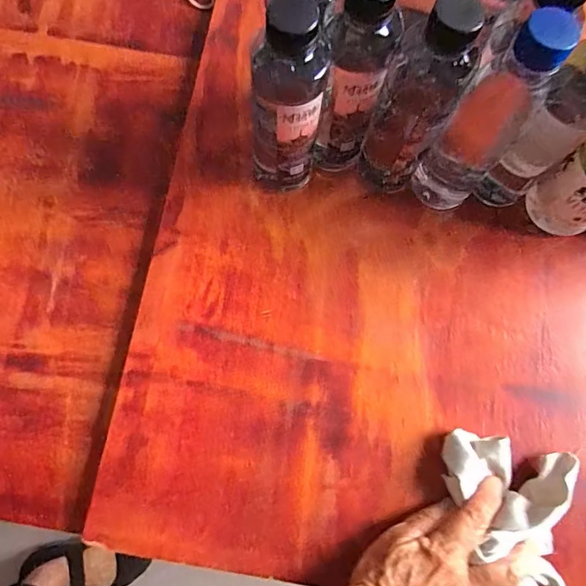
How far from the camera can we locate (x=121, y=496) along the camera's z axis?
0.354 meters

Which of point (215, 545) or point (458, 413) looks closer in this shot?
point (215, 545)

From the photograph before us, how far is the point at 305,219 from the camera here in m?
0.423

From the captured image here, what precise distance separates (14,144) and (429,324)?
17.18 inches

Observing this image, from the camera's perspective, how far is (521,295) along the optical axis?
0.427 metres

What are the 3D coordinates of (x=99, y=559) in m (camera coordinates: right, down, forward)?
(-0.329, 0.452, 0.757)

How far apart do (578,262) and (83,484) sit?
48.0cm

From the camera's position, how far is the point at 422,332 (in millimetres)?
406

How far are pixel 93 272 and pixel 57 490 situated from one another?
0.624ft

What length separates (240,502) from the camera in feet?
1.183

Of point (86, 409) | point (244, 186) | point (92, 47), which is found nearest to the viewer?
point (86, 409)

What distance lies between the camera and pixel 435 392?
395 mm

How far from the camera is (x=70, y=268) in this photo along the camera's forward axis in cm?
42.2

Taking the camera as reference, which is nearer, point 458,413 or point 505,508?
point 505,508

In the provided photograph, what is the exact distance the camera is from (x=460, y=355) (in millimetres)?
405

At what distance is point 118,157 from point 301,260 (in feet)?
0.707

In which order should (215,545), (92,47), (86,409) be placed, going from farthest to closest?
(92,47)
(86,409)
(215,545)

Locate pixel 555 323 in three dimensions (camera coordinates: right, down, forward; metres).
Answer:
(0.235, 0.028, 0.422)

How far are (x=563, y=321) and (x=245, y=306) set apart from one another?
0.936ft

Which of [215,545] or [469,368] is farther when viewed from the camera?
[469,368]

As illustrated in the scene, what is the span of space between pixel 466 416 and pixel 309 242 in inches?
7.89

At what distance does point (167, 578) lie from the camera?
766 millimetres

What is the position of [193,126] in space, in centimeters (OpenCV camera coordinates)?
(-9.9, -16.5, 45.7)
